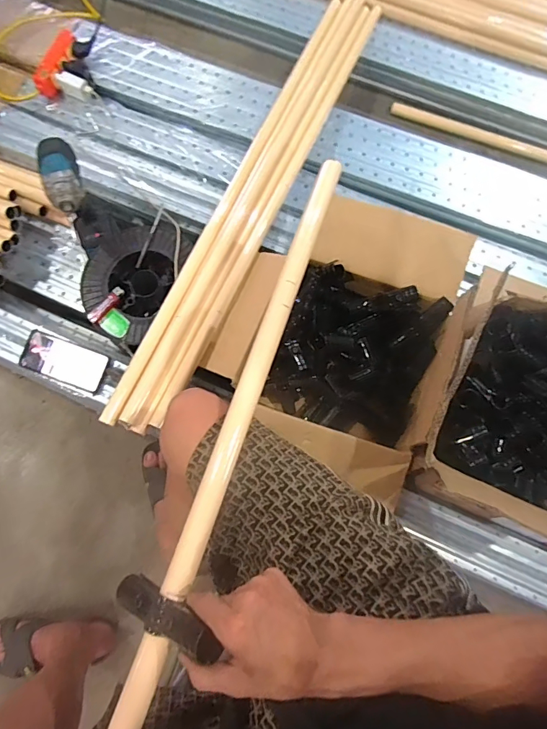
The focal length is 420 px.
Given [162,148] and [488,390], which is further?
[162,148]

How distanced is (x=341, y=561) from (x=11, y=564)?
2.630 feet

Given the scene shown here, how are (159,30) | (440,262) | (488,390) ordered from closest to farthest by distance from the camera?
(488,390), (440,262), (159,30)

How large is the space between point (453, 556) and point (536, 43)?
4.069 ft

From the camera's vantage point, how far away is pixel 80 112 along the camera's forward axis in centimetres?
99.3

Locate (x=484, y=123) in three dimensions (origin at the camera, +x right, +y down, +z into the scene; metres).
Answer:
(0.552, -0.631, 1.114)

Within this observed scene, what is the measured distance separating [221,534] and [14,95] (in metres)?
1.130

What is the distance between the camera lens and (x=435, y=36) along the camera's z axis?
1.090m

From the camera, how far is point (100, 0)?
1.102 meters

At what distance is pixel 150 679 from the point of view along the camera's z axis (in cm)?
38.0

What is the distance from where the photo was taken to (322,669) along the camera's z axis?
338 millimetres

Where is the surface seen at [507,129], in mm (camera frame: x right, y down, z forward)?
(606, -610, 1107)

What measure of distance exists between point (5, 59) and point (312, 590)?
1.361m

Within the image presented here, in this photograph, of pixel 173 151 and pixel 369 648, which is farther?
pixel 173 151

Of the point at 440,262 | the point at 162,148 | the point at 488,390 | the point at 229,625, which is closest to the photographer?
the point at 229,625

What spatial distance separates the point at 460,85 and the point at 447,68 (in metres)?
0.057

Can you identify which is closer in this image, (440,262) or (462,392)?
(462,392)

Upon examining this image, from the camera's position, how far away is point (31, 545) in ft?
2.912

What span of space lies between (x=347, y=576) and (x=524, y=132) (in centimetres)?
120.3

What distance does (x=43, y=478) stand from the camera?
91.8cm

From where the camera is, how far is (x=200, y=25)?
111.6 centimetres

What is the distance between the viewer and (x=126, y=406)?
68.6 centimetres

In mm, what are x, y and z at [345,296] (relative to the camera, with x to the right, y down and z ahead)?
(139, -132, 820)
